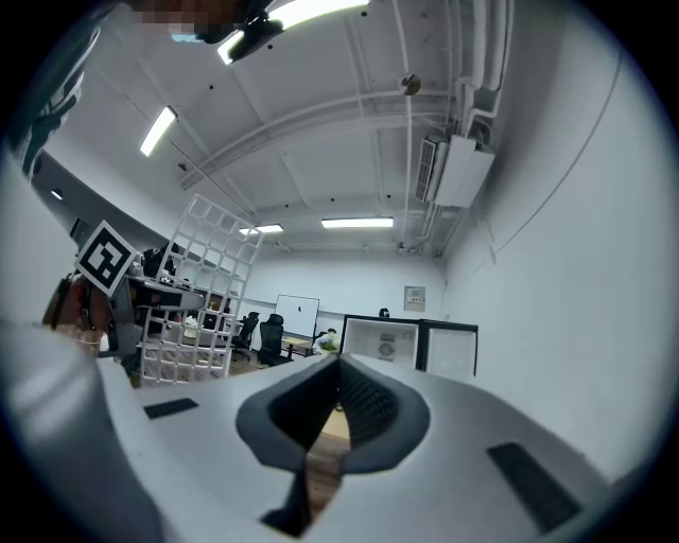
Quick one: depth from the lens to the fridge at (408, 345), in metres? about 0.848 metres
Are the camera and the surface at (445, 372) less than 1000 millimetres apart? yes
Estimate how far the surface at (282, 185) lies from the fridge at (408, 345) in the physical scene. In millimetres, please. about 3250 millimetres
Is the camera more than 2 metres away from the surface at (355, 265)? yes
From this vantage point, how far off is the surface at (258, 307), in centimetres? about 425.9 centimetres
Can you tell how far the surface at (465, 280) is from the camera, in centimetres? about 234.2 centimetres
